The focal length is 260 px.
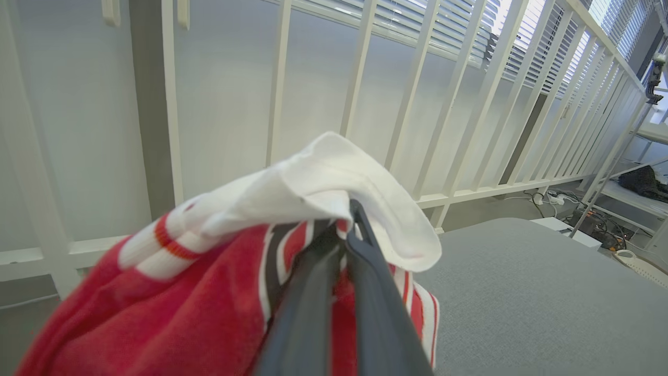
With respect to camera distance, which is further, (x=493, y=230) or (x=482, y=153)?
(x=482, y=153)

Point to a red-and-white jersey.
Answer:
(182, 314)

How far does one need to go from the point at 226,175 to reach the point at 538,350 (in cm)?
77.2

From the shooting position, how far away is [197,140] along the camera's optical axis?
676 mm

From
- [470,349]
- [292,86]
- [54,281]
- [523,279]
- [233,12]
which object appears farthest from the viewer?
[292,86]

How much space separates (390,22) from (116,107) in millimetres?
722

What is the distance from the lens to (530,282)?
393mm

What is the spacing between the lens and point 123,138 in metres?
0.635

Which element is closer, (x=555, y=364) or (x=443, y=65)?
(x=555, y=364)

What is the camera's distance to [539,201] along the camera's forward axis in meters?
1.779

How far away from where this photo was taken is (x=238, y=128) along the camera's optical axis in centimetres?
73.4

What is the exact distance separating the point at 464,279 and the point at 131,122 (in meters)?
0.791

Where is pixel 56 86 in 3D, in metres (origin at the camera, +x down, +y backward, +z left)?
(-0.217, -0.515, 0.599)

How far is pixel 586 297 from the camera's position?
387 millimetres

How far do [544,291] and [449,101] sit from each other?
24.70 inches

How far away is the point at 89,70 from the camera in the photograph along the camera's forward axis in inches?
21.09

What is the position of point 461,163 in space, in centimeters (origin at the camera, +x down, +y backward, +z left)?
(-9.7, -102.1, -51.8)

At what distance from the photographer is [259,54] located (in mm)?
658
